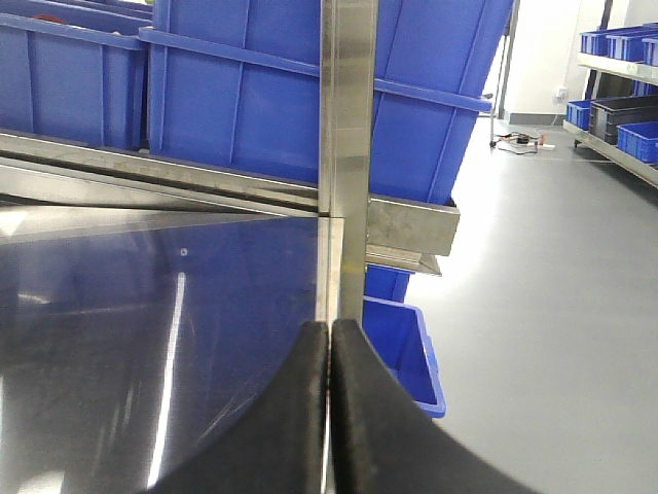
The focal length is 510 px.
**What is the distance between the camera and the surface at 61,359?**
From the lens, the surface at 61,359 is about 37.7 cm away.

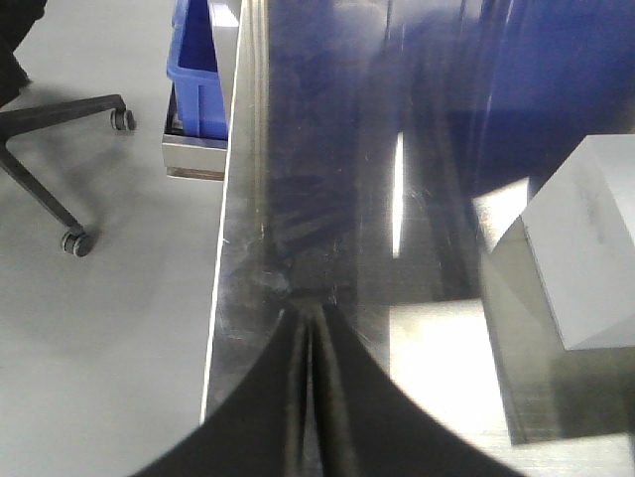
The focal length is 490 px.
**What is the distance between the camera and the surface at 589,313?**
From the lens, the surface at 589,313 is about 24.6 cm away.

